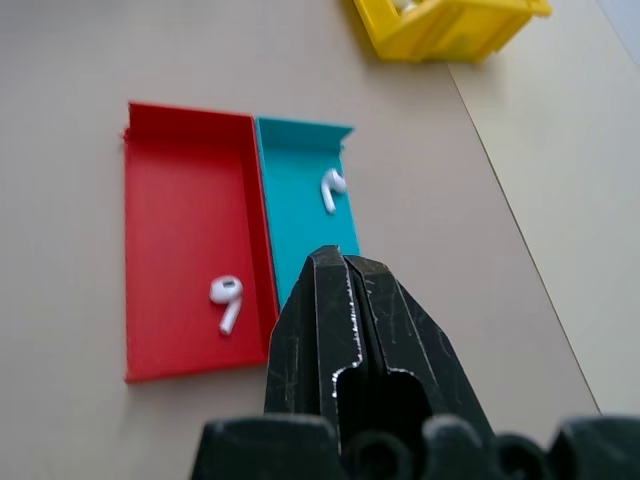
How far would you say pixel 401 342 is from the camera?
63 millimetres

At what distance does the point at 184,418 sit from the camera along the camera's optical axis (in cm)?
19.3

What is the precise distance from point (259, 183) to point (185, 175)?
0.048m

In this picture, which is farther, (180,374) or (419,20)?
(419,20)

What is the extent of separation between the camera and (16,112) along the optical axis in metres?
0.218

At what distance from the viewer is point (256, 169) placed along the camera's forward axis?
231mm

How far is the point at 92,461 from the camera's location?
0.570ft

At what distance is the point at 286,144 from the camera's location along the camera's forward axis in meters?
0.263

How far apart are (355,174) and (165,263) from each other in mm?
146

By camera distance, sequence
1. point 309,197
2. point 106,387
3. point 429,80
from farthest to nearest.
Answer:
point 429,80
point 309,197
point 106,387

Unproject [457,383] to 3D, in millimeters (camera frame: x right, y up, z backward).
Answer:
(22, -22, -60)

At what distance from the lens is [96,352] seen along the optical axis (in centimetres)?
19.0

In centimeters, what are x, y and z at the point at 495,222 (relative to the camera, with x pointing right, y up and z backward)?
(14.9, 1.3, -32.5)

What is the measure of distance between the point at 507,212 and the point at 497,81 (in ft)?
0.523

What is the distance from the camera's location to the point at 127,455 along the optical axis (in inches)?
7.05

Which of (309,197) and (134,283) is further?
(309,197)

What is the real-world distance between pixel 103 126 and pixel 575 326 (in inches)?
14.61

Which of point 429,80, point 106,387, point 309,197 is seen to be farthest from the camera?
point 429,80

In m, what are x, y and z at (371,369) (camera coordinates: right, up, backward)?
(0.009, -0.020, -0.061)

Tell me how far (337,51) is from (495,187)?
179mm

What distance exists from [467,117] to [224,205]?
0.832 feet

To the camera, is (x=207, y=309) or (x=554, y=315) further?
(x=554, y=315)

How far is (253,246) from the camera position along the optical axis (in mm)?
232
